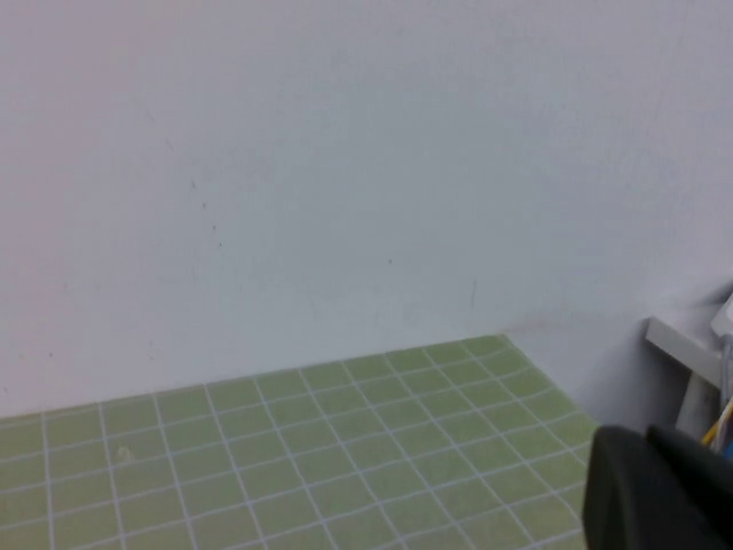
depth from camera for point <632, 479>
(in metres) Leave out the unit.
0.092

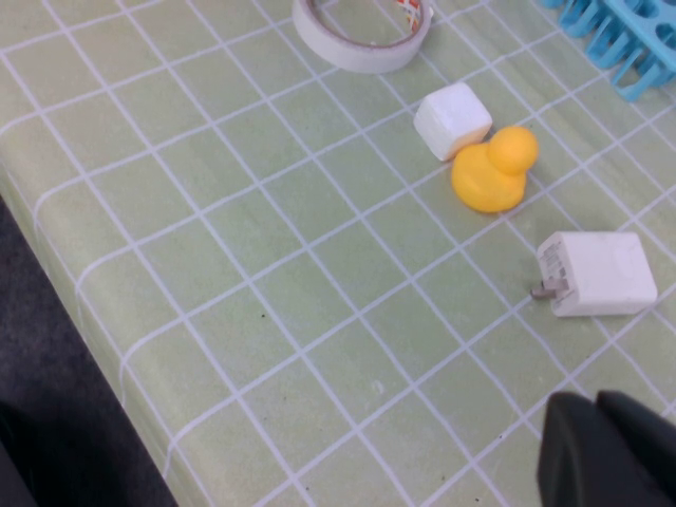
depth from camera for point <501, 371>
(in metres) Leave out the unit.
0.365

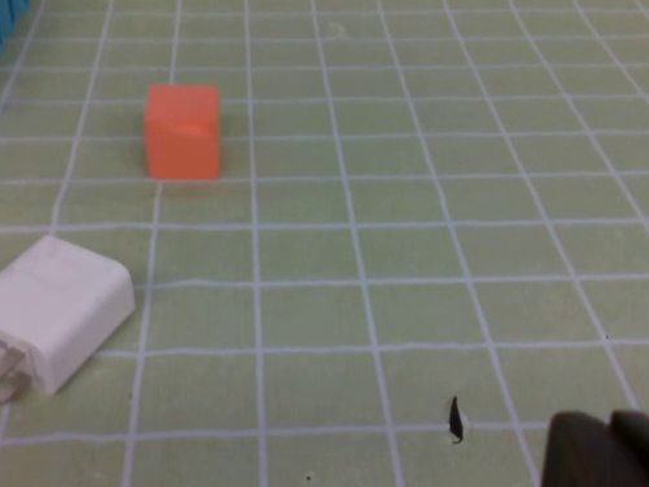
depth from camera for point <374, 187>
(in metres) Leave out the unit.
0.434

